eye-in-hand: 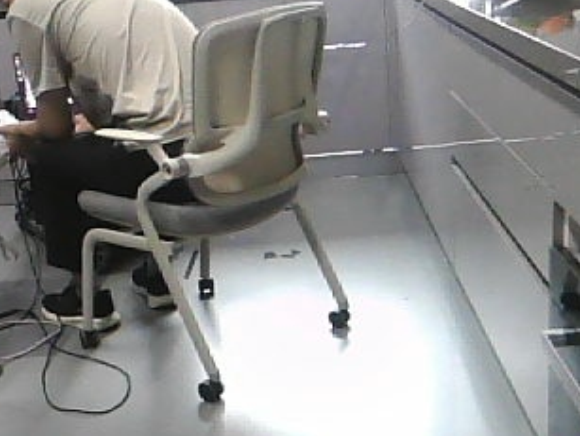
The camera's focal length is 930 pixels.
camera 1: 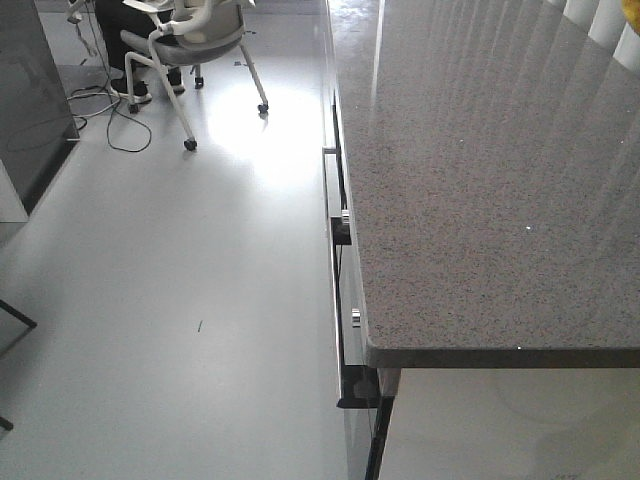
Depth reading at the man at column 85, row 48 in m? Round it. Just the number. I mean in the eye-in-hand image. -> 2.2
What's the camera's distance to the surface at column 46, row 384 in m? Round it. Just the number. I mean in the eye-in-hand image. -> 2.3
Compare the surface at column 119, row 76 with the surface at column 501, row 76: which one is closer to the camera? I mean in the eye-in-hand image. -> surface at column 501, row 76
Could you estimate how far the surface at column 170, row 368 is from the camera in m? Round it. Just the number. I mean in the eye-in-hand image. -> 2.3
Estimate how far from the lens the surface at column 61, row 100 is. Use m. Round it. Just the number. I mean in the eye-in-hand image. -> 2.3
